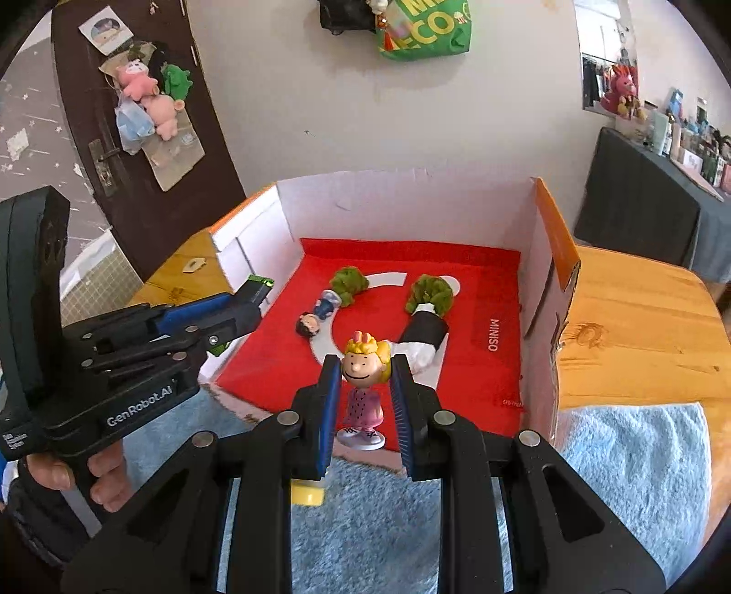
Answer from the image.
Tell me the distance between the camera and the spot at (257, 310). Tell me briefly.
Depth: 16.2 centimetres.
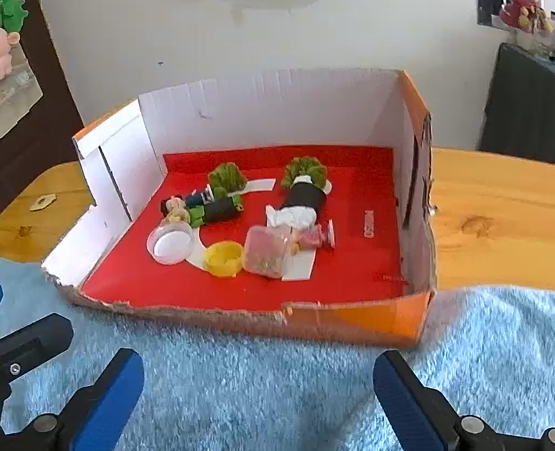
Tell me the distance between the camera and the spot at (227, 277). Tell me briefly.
Depth: 24.3 centimetres.
